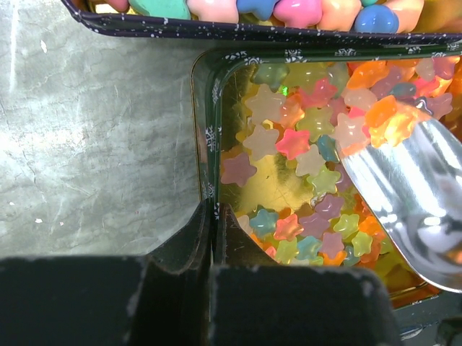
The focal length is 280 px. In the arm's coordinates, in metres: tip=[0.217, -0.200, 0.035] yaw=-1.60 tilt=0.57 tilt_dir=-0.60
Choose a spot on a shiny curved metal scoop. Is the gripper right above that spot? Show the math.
Shiny curved metal scoop: at (408, 183)
Where the gripper would land: (208, 190)
Offset right in the image ≈ 0.126 m
Offset up in the image ≈ 0.000 m
Image right, in the arm's axes = (cos(yaw), sin(yaw)) = (cos(-1.60), sin(-1.60)) = (-0.029, -1.000)
Image up, in the arm's axes = (-sin(yaw), cos(yaw)) = (1.000, -0.029)
Move = offset right × image right + offset up × image up = 0.126 × (-0.029, -1.000) + 0.000 × (1.000, -0.029) = (-0.004, -0.126) m
Goal = tip + move = (0.217, -0.200) + (-0.004, -0.126) = (0.213, -0.326) m
Distance to move = √((-0.004)² + (-0.126)²) = 0.126 m
Lined up (within 0.02 m)? 0.126 ≥ 0.02, so no
